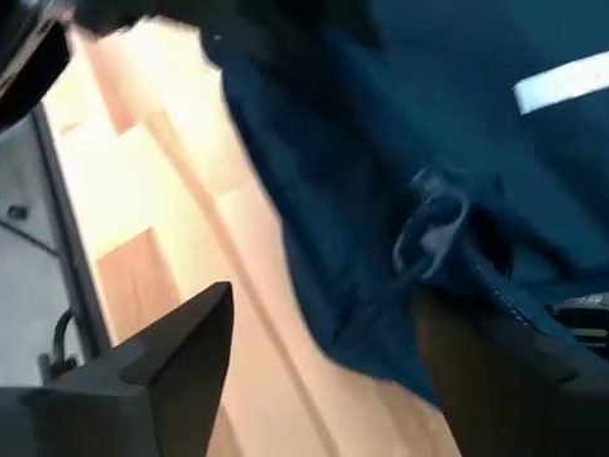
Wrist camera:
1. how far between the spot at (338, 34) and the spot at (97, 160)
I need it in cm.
roughly 26.8 cm
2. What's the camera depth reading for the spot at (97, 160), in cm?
31.1 cm or so.
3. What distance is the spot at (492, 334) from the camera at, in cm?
I'd say 7.6 cm.
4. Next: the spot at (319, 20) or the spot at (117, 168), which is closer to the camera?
Looks like the spot at (319, 20).
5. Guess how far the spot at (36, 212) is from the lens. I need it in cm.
Roughly 147.0 cm.
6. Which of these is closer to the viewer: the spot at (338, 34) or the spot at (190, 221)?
I'd say the spot at (338, 34).
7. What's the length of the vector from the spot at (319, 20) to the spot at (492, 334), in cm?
roughly 8.1 cm
